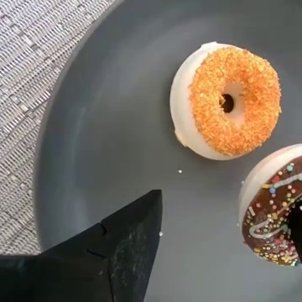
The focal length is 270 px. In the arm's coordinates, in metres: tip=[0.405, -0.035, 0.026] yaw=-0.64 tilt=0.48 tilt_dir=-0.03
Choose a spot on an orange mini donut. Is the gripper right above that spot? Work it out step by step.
Orange mini donut: at (226, 100)
Spot straight below the gripper: (216, 200)
Gap right in the image ≈ 0.015 m
Gap up in the image ≈ 0.042 m
Image right, in the arm's axes = (cos(yaw), sin(yaw)) = (cos(-0.64), sin(-0.64)) = (0.802, -0.597)
Image up, in the arm's axes = (-sin(yaw), cos(yaw)) = (0.597, 0.802)
Move = gap right × image right + gap up × image up = 0.015 × (0.802, -0.597) + 0.042 × (0.597, 0.802) = (0.037, 0.025) m
Target = tip + move = (0.405, -0.035) + (0.037, 0.025) = (0.442, -0.010) m
Distance to move = √(0.037² + 0.025²) = 0.045 m
Lined up (within 0.02 m)? 0.045 ≥ 0.02, so no
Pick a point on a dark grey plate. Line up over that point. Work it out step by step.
Dark grey plate: at (88, 133)
Spot straight below the gripper: (216, 200)
Gap right in the image ≈ -0.046 m
Gap up in the image ≈ 0.027 m
Image right, in the arm's axes = (cos(yaw), sin(yaw)) = (cos(-0.64), sin(-0.64)) = (0.802, -0.597)
Image up, in the arm's axes = (-sin(yaw), cos(yaw)) = (0.597, 0.802)
Move = gap right × image right + gap up × image up = -0.046 × (0.802, -0.597) + 0.027 × (0.597, 0.802) = (-0.021, 0.049) m
Target = tip + move = (0.405, -0.035) + (-0.021, 0.049) = (0.384, 0.014) m
Distance to move = √((-0.021)² + 0.049²) = 0.053 m
Lined up to begin with (within 0.02 m)? 0.053 ≥ 0.02, so no
